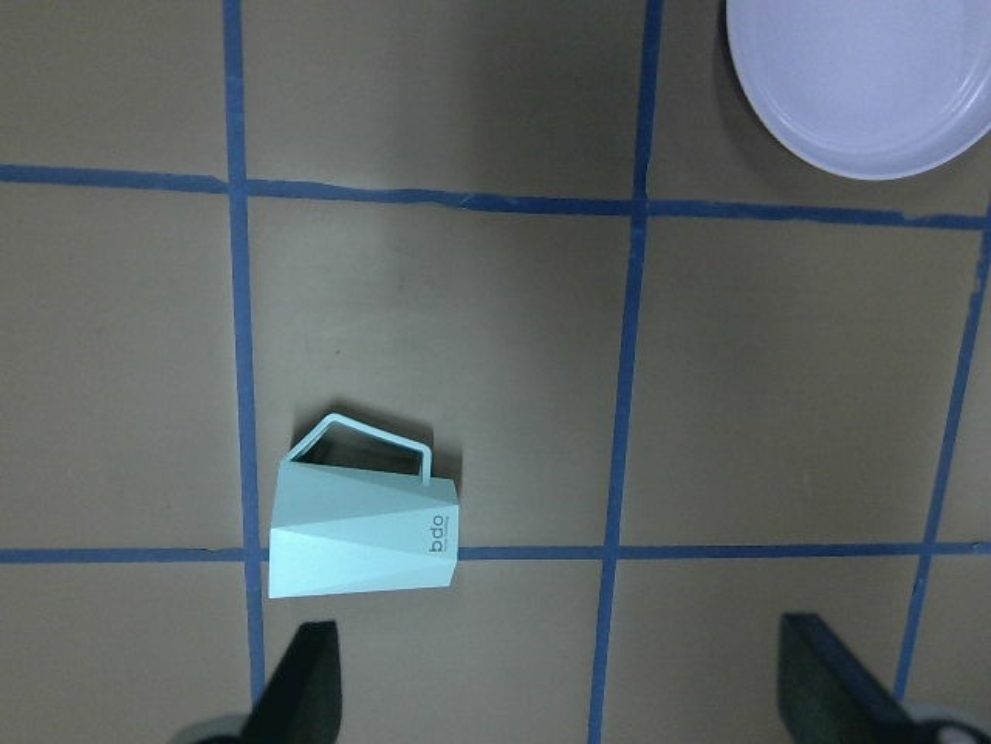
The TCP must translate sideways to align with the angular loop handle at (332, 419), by 4.6 inches to the left.
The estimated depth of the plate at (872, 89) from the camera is 17.4 inches.
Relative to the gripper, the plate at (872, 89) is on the right.
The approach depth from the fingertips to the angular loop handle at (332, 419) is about 11.1 inches.
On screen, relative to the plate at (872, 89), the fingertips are lower.
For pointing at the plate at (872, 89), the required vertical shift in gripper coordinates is up.
